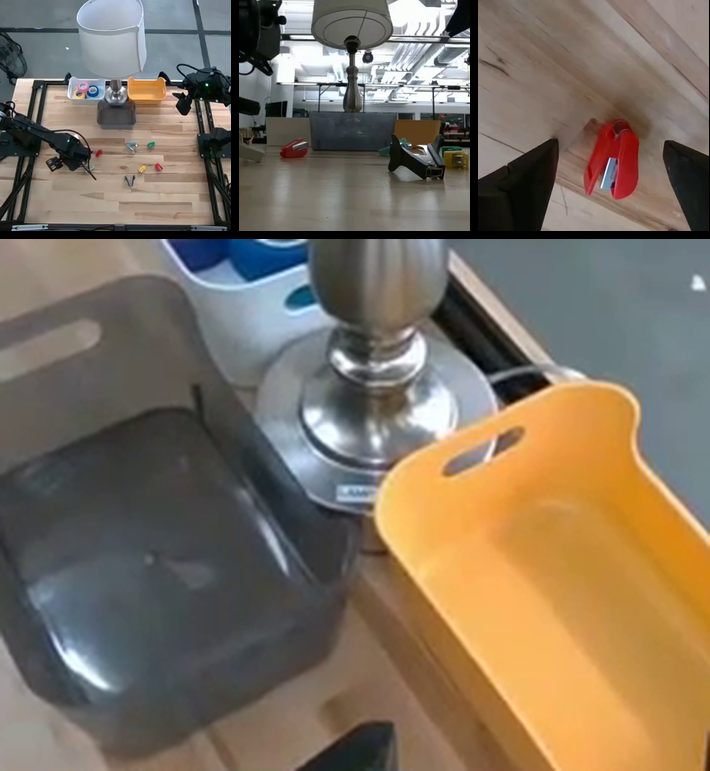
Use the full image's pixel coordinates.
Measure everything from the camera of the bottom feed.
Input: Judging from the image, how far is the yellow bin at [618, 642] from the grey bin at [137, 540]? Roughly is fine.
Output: About 25 cm, straight-line.
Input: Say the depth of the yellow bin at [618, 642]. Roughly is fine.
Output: Approximately 44 cm.
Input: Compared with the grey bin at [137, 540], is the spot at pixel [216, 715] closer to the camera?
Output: yes
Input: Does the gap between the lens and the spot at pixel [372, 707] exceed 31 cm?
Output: yes
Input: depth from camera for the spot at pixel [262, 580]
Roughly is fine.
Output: That's 46 cm.
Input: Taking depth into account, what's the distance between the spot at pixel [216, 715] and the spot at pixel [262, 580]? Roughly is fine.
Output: I'd say 8 cm.
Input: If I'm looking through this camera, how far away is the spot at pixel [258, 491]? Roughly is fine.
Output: Depth: 49 cm.
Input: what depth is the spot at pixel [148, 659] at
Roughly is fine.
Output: Estimated at 44 cm.
